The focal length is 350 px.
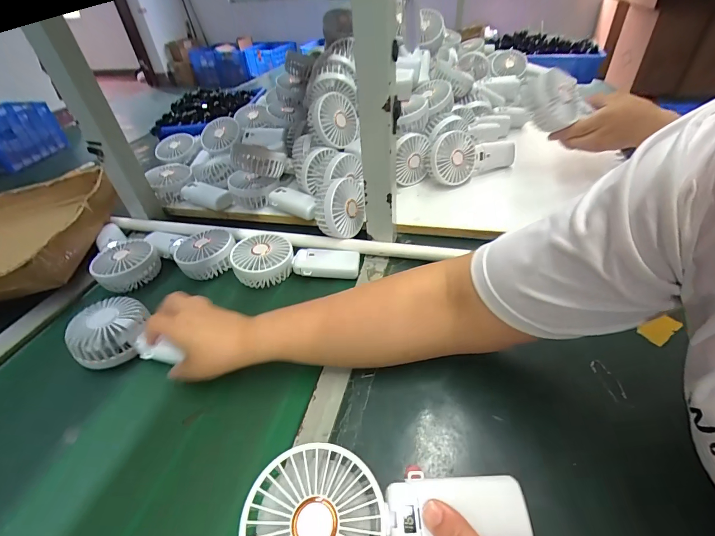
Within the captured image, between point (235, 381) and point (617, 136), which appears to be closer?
point (235, 381)

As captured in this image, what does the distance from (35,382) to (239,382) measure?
24.2 centimetres

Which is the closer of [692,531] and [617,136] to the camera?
[692,531]

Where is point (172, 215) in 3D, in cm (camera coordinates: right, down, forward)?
(-34.2, -9.7, 64.2)

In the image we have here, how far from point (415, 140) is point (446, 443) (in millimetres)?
476

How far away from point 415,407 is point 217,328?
214 millimetres

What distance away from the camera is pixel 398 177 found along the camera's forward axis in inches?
24.05

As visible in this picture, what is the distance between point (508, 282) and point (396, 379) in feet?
0.49

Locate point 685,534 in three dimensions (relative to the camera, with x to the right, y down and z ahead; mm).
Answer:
(237, 193, 252)

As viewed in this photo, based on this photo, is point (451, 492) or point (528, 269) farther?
point (528, 269)

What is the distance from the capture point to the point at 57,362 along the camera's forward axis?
419mm

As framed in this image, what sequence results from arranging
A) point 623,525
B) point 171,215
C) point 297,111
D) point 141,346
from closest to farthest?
point 623,525, point 141,346, point 171,215, point 297,111

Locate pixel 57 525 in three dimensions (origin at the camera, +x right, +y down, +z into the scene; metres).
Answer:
(-0.245, 0.211, 0.284)

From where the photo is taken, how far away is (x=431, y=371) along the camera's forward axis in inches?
14.13

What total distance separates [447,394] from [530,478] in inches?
3.63

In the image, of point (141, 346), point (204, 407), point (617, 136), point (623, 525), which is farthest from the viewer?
point (617, 136)

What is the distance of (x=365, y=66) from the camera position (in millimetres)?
309

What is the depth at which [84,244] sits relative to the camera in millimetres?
553

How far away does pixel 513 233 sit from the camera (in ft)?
0.99

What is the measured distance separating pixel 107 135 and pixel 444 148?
1.709 feet

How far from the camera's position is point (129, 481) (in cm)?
30.8

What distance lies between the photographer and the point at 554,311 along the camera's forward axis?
27.3cm

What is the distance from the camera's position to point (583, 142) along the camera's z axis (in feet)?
1.78
